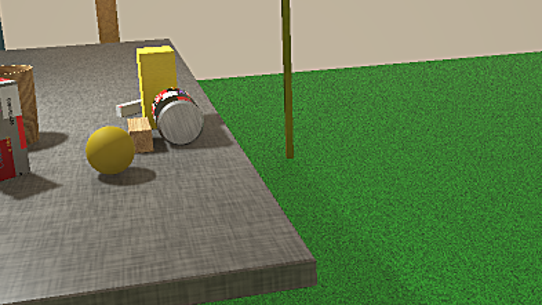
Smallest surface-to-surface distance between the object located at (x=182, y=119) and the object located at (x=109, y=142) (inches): 3.2
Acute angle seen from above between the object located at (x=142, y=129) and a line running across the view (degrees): 74
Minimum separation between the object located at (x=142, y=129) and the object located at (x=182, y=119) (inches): 0.4
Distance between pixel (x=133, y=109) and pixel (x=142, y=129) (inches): 9.8
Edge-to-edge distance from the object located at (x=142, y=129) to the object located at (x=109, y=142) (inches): 2.0
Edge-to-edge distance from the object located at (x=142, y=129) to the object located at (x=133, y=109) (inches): 6.2
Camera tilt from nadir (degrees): 72
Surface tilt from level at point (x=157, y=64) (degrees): 90
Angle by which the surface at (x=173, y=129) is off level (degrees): 90
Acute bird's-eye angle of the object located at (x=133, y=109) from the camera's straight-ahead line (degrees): 38
